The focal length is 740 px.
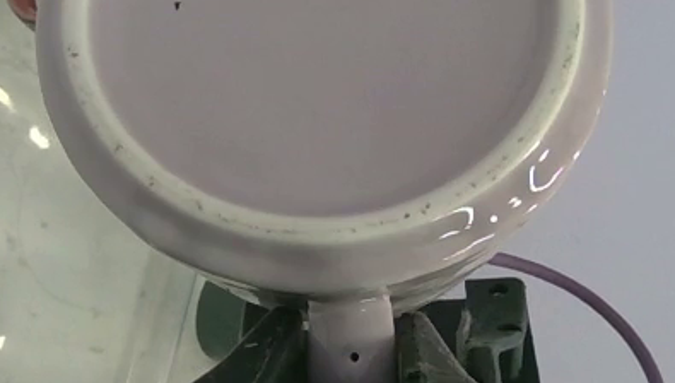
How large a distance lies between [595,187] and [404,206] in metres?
0.838

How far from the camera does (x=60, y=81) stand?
4.87 inches

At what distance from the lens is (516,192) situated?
0.117m

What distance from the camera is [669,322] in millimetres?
823

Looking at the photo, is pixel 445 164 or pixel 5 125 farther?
pixel 5 125

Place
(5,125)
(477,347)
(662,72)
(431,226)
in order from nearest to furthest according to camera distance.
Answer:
(431,226)
(477,347)
(5,125)
(662,72)

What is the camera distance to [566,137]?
0.120 m

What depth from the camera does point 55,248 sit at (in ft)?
1.360

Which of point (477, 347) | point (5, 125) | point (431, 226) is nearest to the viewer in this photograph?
point (431, 226)

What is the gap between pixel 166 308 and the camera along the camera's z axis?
1.649 feet

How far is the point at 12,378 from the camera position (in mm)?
406

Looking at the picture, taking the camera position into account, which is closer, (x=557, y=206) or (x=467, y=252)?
(x=467, y=252)

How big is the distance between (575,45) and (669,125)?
838 mm

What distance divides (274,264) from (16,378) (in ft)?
1.138

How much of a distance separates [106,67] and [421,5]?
0.177 feet

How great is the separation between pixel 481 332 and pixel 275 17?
0.151m

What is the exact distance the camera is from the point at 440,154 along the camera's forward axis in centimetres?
12.1

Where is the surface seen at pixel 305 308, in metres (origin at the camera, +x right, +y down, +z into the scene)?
(-0.005, 0.020, 0.128)

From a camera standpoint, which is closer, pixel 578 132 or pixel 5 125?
pixel 578 132

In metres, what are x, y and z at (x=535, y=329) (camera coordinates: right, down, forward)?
(0.246, 0.170, 0.891)

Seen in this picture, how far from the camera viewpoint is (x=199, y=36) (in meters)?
0.128

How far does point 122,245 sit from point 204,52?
1.154ft

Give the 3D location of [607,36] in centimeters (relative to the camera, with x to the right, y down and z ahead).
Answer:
(4.7, -2.7, 12.7)
